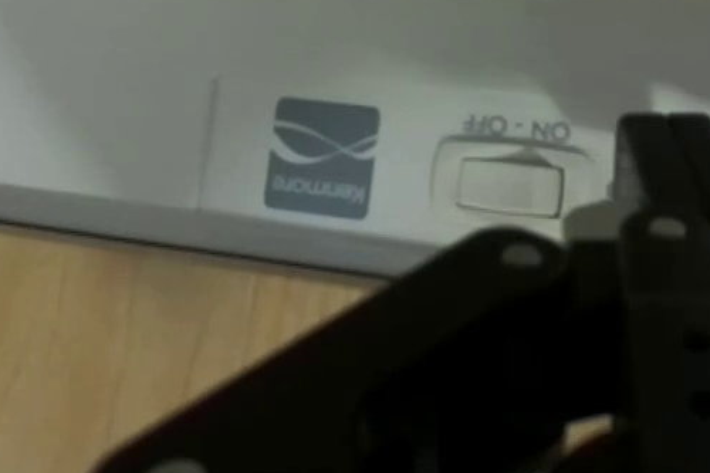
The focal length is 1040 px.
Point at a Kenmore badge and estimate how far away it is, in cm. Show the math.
Pixel: (320, 155)
Endpoints: (315, 216), (329, 101)
Apparent size = √((329 − 315)² + (216 − 101)²) = 116 px
Actual size ≈ 2.4 cm
Distance from the camera = focal length × actual size / apparent size = 1040 × 2.4 / 116 = 21.5 cm
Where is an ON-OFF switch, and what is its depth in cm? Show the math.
Pixel: (510, 183)
Endpoints: (457, 178), (562, 188)
Apparent size = √((562 − 457)² + (188 − 178)²) = 105 px
Actual size ≈ 2.0 cm
Distance from the camera = focal length × actual size / apparent size = 1040 × 2.0 / 105 = 19.8 cm
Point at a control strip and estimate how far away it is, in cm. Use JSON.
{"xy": [409, 175], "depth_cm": 20.6}
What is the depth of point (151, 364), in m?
0.203
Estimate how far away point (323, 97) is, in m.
0.213
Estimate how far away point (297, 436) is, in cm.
9.1
